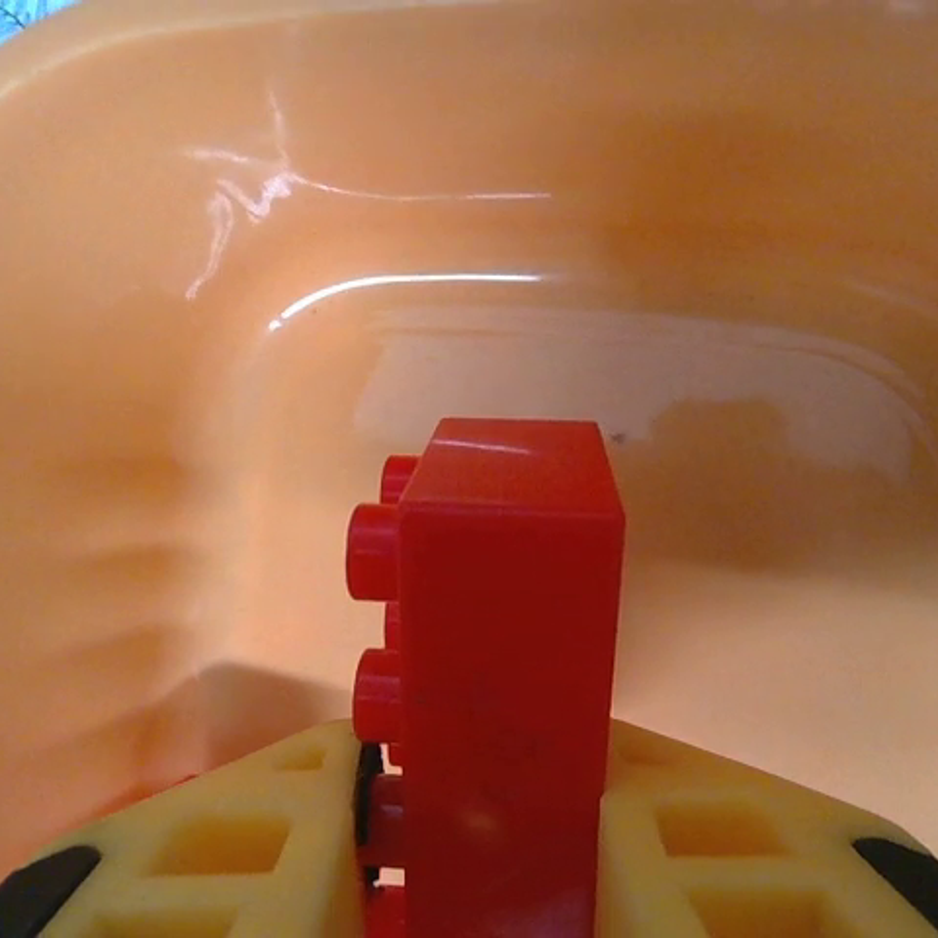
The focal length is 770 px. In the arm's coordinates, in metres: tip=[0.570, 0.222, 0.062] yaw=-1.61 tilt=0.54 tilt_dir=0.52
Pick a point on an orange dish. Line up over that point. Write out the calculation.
Orange dish: at (768, 296)
Spot straight below the gripper: (472, 759)
Offset right in the image ≈ 0.038 m
Offset up in the image ≈ 0.060 m
Image right, in the arm's axes = (cos(yaw), sin(yaw)) = (cos(-1.61), sin(-1.61)) = (-0.039, -0.999)
Image up, in the arm's axes = (-sin(yaw), cos(yaw)) = (0.999, -0.039)
Move = offset right · image right + offset up · image up = 0.038 · (-0.039, -0.999) + 0.060 · (0.999, -0.039) = (0.058, -0.040) m
New position = tip + move = (0.570, 0.222) + (0.058, -0.040) = (0.628, 0.182) m
Length of the move = √(0.058² + (-0.040)²) = 0.070 m
Already lined up (within 0.02 m)? 0.070 ≥ 0.02, so no
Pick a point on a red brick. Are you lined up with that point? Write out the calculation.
Red brick: at (497, 645)
Spot straight below the gripper: (472, 759)
Offset right in the image ≈ 0.010 m
Offset up in the image ≈ 0.019 m
Image right, in the arm's axes = (cos(yaw), sin(yaw)) = (cos(-1.61), sin(-1.61)) = (-0.039, -0.999)
Image up, in the arm's axes = (-sin(yaw), cos(yaw)) = (0.999, -0.039)
Move = offset right · image right + offset up · image up = 0.010 · (-0.039, -0.999) + 0.019 · (0.999, -0.039) = (0.019, -0.011) m
New position = tip + move = (0.570, 0.222) + (0.019, -0.011) = (0.589, 0.211) m
Length of the move = √(0.019² + (-0.011)²) = 0.022 m
Lined up (within 0.02 m)? 0.022 ≥ 0.02, so no
